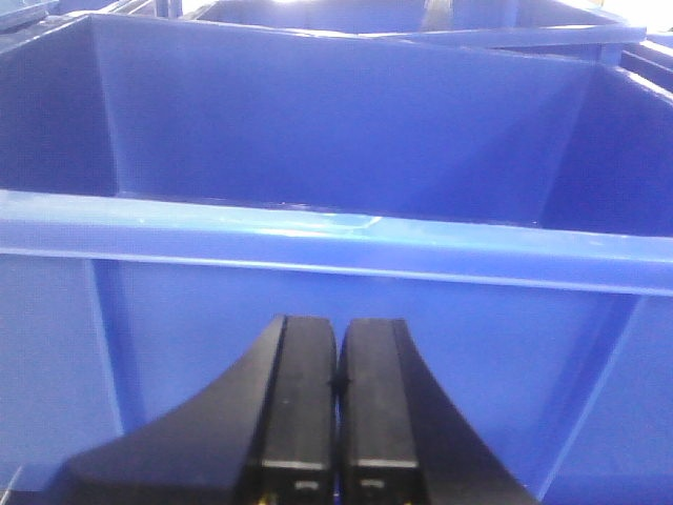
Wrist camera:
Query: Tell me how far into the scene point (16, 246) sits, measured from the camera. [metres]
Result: Looks like 0.175 metres.
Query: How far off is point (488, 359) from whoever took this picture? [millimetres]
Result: About 214 millimetres from the camera.
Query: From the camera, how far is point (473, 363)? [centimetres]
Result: I'd say 21.5 centimetres.
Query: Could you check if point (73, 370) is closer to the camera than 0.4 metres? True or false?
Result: True.
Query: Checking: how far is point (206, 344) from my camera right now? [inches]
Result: That's 8.3 inches.
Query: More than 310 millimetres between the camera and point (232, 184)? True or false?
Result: True.
